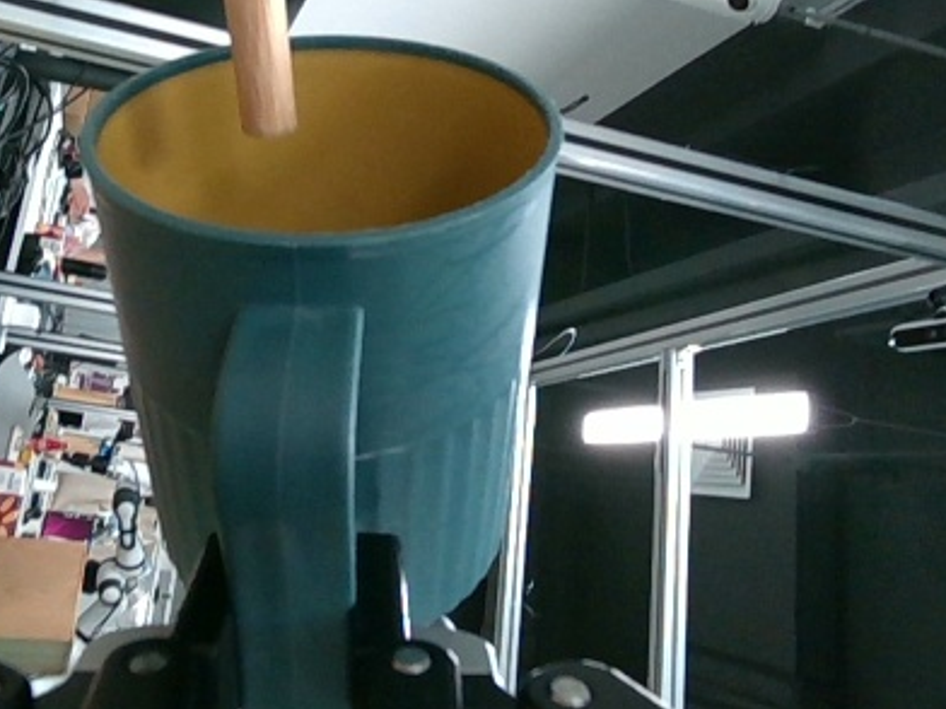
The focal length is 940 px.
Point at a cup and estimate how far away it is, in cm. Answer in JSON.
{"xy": [329, 283], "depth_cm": 12.1}
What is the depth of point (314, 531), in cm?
11.3
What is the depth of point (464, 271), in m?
0.125
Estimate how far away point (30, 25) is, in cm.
75.3
